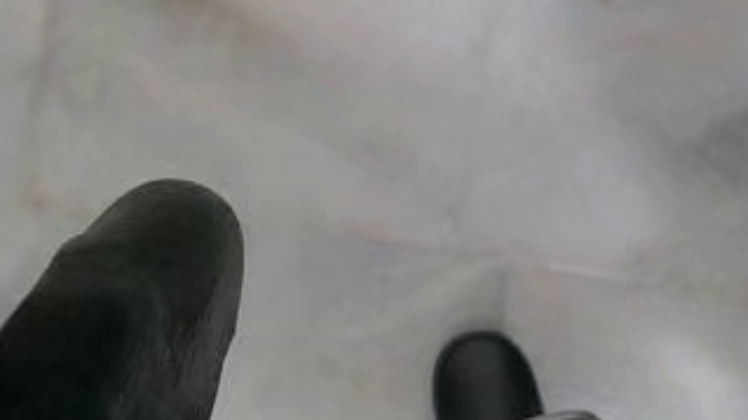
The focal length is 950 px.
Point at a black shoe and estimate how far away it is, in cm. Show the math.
Location: (484, 374)
Edge pixels: (437, 419), (523, 358)
Size in pixels = sqrt((523 - 437)^2 + (419 - 358)^2) = 105 px
Actual size ≈ 6.5 cm
Distance = focal length * actual size / size in pixels = 950 * 6.5 / 105 = 58.8 cm
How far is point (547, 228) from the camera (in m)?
0.60
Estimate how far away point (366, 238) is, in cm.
59.4
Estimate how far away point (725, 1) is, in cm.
60.8
